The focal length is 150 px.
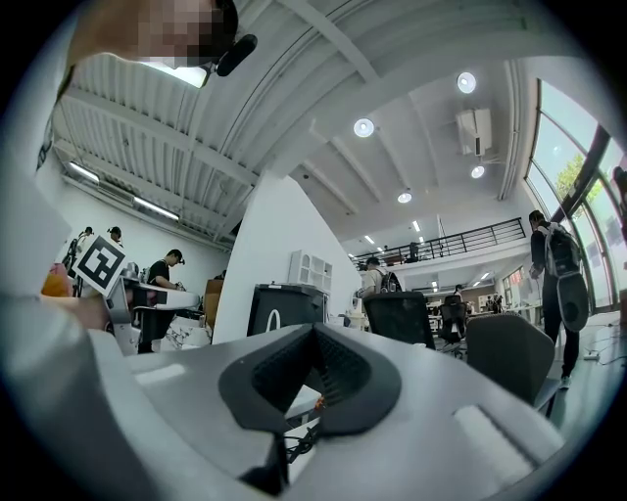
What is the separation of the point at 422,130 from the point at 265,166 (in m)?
5.16

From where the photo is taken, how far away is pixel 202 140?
1.41 metres

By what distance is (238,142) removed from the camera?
1.50 meters

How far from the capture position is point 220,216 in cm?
304.2

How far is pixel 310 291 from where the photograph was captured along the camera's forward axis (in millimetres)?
1138

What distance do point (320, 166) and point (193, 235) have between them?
5.02 meters

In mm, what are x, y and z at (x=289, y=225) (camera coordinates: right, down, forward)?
(-491, -485, 2921)

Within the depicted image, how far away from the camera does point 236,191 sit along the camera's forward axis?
232.6 centimetres

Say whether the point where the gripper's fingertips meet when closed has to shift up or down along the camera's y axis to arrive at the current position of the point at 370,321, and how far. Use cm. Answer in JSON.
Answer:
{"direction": "down", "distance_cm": 45.7}

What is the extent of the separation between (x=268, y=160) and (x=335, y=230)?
6212 mm

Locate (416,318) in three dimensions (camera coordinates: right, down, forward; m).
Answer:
(0.534, 0.358, 0.637)

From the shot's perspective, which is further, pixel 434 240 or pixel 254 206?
pixel 434 240

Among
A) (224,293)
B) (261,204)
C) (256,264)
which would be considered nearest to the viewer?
(224,293)

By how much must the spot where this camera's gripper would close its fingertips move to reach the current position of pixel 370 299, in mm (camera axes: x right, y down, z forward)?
(381, 278, 804)

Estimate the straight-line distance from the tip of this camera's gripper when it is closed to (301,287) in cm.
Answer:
103.7

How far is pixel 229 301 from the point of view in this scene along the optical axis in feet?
3.75

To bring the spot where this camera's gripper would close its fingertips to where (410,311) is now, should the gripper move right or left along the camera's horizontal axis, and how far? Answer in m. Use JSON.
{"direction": "right", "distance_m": 0.517}

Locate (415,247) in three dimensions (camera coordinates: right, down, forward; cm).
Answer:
(439.9, -11.1, 565.6)

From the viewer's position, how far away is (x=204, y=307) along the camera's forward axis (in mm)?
1744

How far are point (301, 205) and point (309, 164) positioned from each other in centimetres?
292.4

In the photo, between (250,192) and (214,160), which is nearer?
(214,160)

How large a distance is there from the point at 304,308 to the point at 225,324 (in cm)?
70.2

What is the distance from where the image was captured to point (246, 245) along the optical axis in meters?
1.34

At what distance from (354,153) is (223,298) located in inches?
229.57

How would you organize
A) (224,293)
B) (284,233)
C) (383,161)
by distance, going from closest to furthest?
(224,293)
(284,233)
(383,161)

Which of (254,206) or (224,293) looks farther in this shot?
(254,206)

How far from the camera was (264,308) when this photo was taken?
3.798 ft
